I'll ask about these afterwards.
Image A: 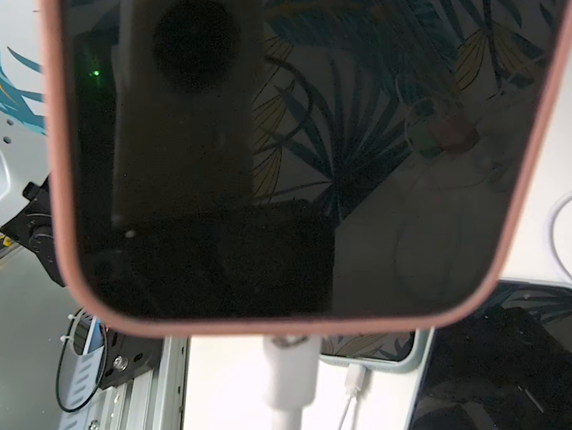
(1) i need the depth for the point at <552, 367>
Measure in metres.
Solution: 0.198
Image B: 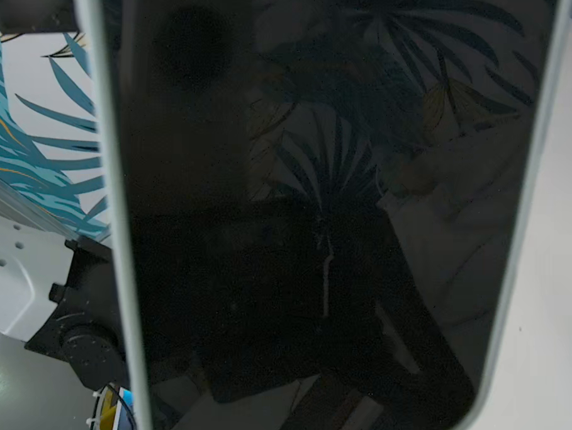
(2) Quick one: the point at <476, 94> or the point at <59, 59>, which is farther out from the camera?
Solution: point at <59, 59>
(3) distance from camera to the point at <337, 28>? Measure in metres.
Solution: 0.064
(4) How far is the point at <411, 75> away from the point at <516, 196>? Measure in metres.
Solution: 0.030
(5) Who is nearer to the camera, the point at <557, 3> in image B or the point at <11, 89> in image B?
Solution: point at <557, 3> in image B
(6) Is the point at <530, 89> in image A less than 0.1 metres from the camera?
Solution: Yes.
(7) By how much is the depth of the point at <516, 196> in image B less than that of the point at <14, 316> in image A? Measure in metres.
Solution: 0.513
